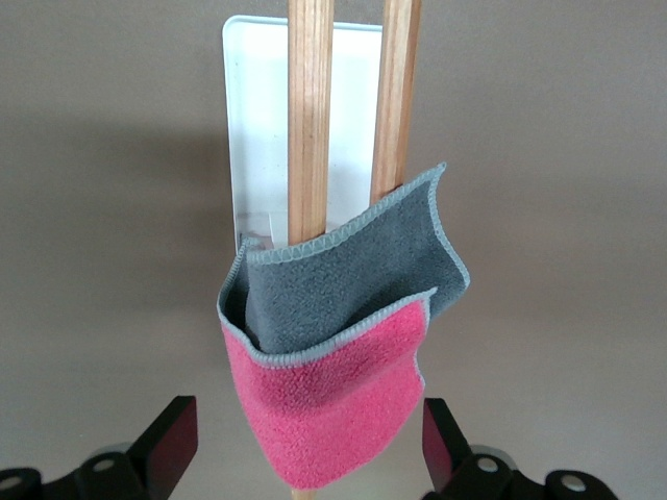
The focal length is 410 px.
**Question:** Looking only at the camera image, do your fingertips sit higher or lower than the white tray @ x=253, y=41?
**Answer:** In the camera image, the fingertips appear lower than the white tray @ x=253, y=41.

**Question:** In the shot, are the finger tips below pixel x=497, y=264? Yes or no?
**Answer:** Yes.

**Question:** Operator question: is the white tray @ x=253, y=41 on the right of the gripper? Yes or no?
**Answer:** No.

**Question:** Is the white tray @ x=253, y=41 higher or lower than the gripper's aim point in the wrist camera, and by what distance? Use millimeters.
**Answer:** It's 178 millimetres up.

